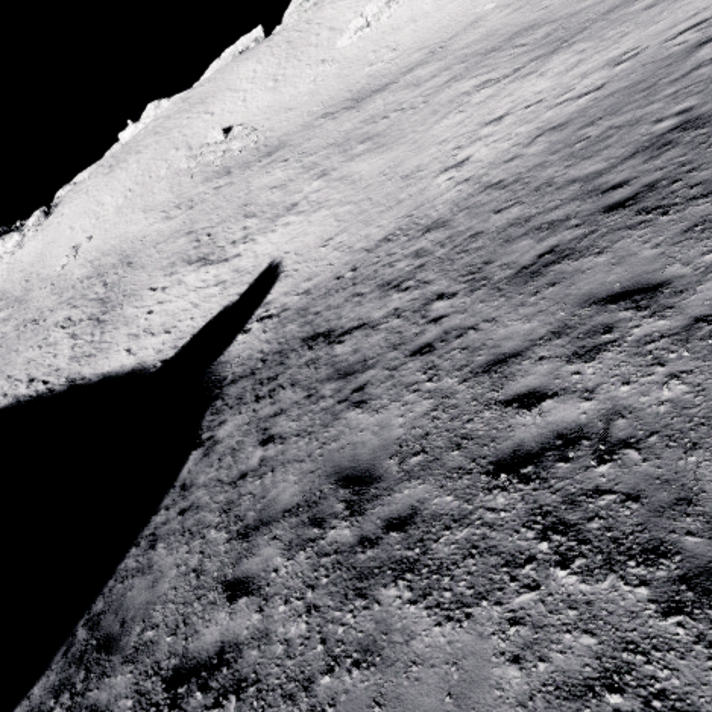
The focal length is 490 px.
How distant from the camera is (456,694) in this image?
3.11 metres

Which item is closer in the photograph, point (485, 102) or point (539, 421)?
point (539, 421)

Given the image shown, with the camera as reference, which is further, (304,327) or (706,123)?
(304,327)

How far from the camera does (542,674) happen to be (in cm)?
287

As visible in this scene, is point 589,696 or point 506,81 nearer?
point 589,696

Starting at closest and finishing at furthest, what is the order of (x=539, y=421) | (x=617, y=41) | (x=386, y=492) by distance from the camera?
(x=539, y=421)
(x=386, y=492)
(x=617, y=41)

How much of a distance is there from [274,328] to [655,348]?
16044mm

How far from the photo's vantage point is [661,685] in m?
2.44

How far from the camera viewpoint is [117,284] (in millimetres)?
40724

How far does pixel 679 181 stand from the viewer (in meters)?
7.43

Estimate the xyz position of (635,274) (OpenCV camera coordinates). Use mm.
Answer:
(3634, -1054, 6104)

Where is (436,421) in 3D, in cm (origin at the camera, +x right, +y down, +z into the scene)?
(108, 87, 634)

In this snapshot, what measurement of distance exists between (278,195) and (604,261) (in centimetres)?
3283

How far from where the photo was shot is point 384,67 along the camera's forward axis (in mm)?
50933

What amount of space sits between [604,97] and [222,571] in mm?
15935

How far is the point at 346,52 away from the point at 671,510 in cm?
6547

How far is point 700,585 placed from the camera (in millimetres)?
2733

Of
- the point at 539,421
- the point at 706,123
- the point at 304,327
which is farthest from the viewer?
the point at 304,327

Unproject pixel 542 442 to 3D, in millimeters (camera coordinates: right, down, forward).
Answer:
(1881, 872, 4709)

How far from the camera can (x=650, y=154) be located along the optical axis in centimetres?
912

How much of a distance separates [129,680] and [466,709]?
4.55 m

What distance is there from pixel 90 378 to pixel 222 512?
24.5 metres

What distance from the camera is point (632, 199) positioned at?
7.99 m
